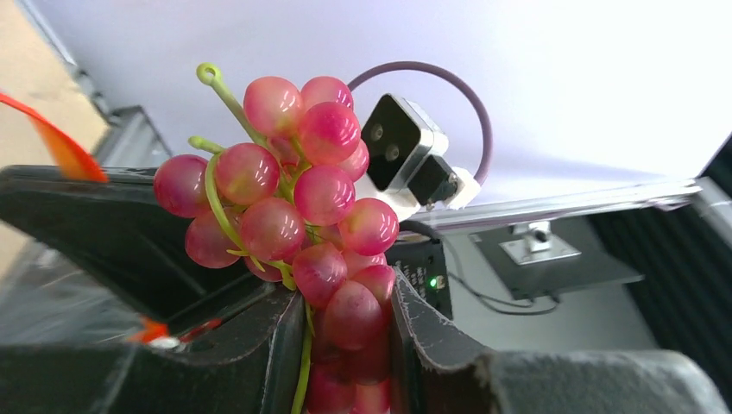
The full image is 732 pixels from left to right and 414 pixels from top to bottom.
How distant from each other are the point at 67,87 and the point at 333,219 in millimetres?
469

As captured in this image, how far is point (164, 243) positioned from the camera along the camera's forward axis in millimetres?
147

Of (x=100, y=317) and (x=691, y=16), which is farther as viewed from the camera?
(x=691, y=16)

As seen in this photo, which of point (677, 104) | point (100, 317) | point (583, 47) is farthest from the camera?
point (677, 104)

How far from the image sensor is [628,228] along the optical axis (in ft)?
7.465

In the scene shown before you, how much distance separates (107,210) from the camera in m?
0.128

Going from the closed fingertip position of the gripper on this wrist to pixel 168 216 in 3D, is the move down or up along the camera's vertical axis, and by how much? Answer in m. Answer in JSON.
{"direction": "up", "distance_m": 0.021}

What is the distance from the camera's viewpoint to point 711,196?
2.114 feet

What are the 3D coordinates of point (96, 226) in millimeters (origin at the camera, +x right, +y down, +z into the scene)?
(-97, 6, 130)

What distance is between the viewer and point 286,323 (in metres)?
0.087

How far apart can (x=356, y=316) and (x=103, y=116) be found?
526mm

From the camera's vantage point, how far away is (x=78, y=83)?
451 millimetres

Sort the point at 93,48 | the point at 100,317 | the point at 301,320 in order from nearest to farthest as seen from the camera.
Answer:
the point at 301,320
the point at 100,317
the point at 93,48

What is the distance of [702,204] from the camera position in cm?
63.9

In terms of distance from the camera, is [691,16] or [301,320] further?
[691,16]

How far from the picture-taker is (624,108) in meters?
0.576

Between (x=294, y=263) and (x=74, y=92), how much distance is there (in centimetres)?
46.9

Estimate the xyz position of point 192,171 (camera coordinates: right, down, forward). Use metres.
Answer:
(-0.055, -0.011, 0.114)

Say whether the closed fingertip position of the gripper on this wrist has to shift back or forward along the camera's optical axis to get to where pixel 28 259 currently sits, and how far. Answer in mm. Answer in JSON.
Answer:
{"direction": "forward", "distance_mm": 198}

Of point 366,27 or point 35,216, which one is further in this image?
point 366,27

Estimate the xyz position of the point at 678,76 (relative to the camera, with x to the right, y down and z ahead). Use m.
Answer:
(0.450, -0.194, 0.540)

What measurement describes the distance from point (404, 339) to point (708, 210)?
0.790 m

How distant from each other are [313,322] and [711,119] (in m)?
0.774

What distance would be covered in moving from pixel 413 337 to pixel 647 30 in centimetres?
60.8

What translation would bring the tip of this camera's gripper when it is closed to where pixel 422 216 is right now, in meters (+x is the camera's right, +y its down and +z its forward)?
(0.103, -0.009, 0.546)

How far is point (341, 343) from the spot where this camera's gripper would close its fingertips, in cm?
4.5

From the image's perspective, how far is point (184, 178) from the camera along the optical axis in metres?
0.112
